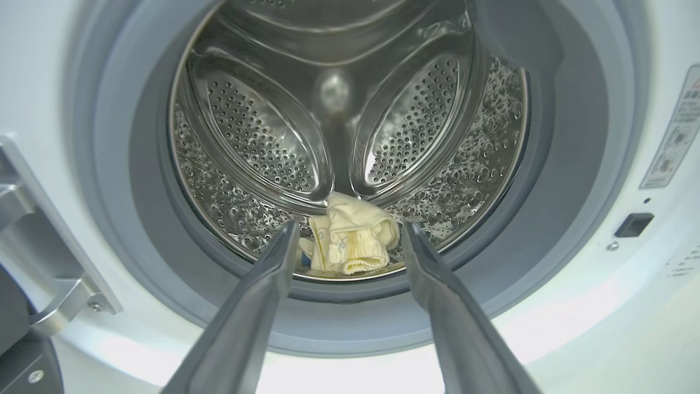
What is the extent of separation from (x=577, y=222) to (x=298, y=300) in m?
0.25

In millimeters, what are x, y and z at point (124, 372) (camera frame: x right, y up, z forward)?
(-183, -150, 208)

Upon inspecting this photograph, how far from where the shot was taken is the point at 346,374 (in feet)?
0.88

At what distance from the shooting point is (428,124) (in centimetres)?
50.6

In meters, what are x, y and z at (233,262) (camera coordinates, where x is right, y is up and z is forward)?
(-0.113, -0.071, 0.261)

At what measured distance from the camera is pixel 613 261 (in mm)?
219

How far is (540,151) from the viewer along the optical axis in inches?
8.73

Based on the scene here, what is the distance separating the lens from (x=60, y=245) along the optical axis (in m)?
0.15

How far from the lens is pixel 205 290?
0.666 feet

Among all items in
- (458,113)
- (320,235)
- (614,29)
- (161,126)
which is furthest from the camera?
(458,113)

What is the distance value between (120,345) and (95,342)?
17 millimetres

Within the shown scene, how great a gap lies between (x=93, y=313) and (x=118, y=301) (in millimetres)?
25

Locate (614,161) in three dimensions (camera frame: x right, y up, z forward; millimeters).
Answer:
(155, 16, 151)

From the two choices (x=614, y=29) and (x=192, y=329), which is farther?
(x=192, y=329)

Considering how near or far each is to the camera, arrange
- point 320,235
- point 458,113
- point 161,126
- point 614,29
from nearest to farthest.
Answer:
point 614,29 → point 161,126 → point 320,235 → point 458,113

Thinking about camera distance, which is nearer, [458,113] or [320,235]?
[320,235]

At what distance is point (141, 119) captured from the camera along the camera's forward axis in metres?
0.13

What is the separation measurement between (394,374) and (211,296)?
0.659 feet

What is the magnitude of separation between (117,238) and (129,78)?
100 mm

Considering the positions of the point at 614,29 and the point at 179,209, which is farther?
the point at 179,209

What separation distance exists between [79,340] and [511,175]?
390 mm

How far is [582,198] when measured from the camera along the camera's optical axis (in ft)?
0.59

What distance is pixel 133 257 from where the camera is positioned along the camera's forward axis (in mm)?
160
